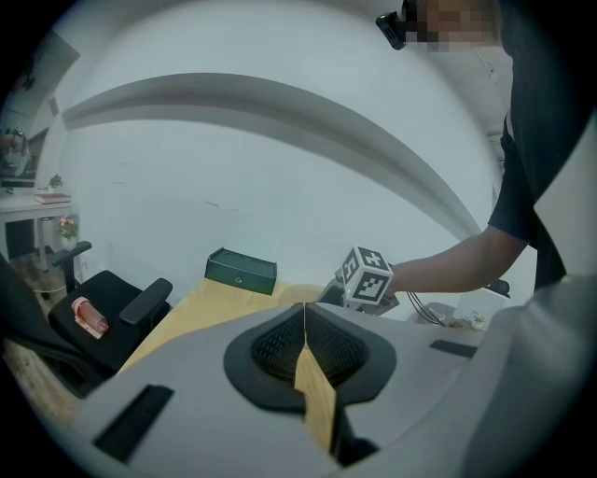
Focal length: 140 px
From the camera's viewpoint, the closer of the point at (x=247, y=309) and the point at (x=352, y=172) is the point at (x=247, y=309).
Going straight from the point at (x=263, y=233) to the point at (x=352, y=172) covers fifty centimetres.
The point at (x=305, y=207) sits fifty-nine centimetres from the camera.
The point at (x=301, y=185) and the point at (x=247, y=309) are fifty centimetres apart.
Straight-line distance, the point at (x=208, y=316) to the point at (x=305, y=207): fifty-one centimetres.
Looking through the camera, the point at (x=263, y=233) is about fifty-seven centimetres away.
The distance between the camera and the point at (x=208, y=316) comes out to twenty-seven centimetres.
